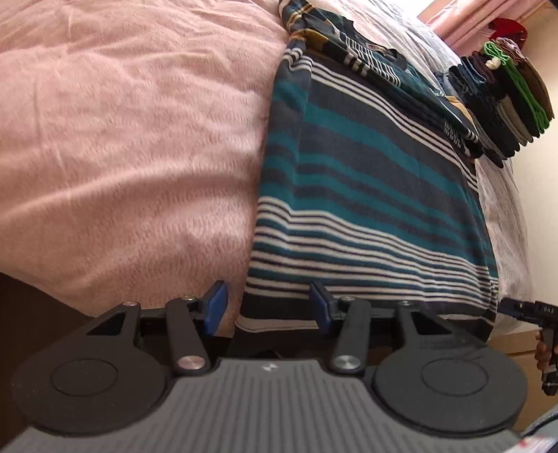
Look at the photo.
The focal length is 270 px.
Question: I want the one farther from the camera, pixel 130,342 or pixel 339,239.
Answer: pixel 339,239

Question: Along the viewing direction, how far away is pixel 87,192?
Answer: 12.6cm

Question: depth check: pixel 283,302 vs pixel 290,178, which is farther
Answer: pixel 290,178

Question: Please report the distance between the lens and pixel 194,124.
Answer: 17.7cm

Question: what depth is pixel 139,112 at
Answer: 16.1cm

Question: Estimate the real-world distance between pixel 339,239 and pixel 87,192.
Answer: 17.6cm

